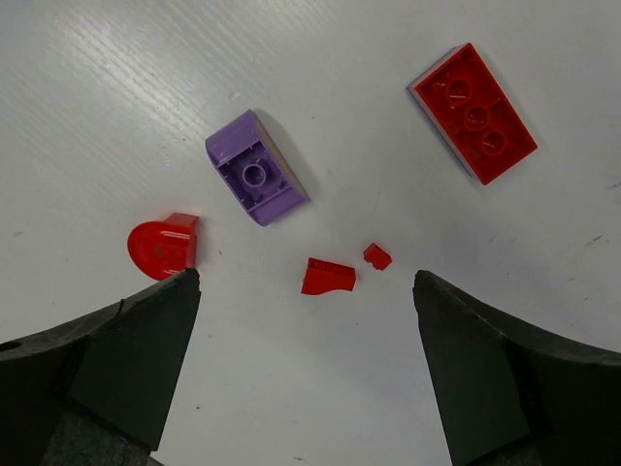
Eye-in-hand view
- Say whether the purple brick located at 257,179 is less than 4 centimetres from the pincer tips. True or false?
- False
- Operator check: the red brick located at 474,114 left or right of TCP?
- Right for the red brick located at 474,114.
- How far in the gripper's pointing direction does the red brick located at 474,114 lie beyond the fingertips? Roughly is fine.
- 9 centimetres or so.
